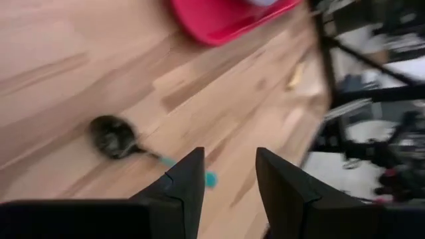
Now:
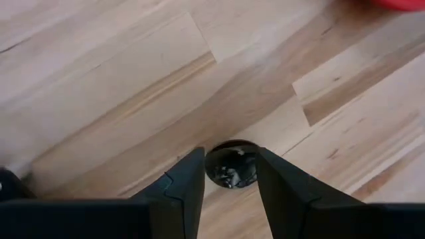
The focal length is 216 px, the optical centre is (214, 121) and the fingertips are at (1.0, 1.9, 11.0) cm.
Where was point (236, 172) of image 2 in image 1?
[117, 142]
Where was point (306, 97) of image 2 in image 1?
[163, 92]
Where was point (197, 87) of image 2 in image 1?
[74, 78]
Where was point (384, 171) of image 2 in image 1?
[217, 146]
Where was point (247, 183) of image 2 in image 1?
[125, 154]
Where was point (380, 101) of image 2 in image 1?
[208, 98]
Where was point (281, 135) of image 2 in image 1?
[148, 119]
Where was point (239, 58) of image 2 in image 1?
[108, 62]
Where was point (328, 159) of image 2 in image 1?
[182, 137]
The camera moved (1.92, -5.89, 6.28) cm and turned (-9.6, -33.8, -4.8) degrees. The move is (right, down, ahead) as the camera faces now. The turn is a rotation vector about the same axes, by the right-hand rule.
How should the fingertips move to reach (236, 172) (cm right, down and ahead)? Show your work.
Match in image 1: (117, 142)
Lens distortion: small
Corrected for the turn = (117, 142) rotated by (9.6, 33.8, 4.8) degrees = (251, 102)
Shift in y = 102 - 172 = -70 px
Pixels from centre = 102 - 121 = -19 px
Depth = (focal length * move down - pixels from centre * move ahead) / shift = (216 * (-5.89) - (-19) * 6.28) / (-70) = (-1272.24 - (-119.32)) / (-70) = -1152.92 / (-70) = 16.5 cm
Right of the camera = (x - centre x) * depth / focal length = (236 - 214) * 16.5 / 216 = 1.7 cm
Down from the camera = (y - centre y) * depth / focal length = (172 - 121) * 16.5 / 216 = 3.9 cm
Offset = (right, down, depth) - fingertips = (1.7, 3.9, 16.5) - (1.0, 1.9, 11.0) = (0.7, 2.0, 5.5) cm
Is that point where the fingertips would close? no
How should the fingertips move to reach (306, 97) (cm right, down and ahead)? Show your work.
Match in image 1: (163, 92)
Lens distortion: small
Corrected for the turn = (163, 92) rotated by (9.6, 33.8, 4.8) degrees = (300, 52)
Shift in y = 52 - 97 = -45 px
Pixels from centre = 52 - 121 = -69 px
Depth = (focal length * move down - pixels from centre * move ahead) / shift = (216 * (-5.89) - (-69) * 6.28) / (-45) = (-1272.24 - (-433.32)) / (-45) = -838.92 / (-45) = 18.6 cm
Right of the camera = (x - centre x) * depth / focal length = (306 - 214) * 18.6 / 216 = 7.9 cm
Down from the camera = (y - centre y) * depth / focal length = (97 - 121) * 18.6 / 216 = -2.1 cm
Offset = (right, down, depth) - fingertips = (7.9, -2.1, 18.6) - (1.0, 1.9, 11.0) = (6.9, -4.0, 7.6) cm
Is that point where the fingertips would close? no
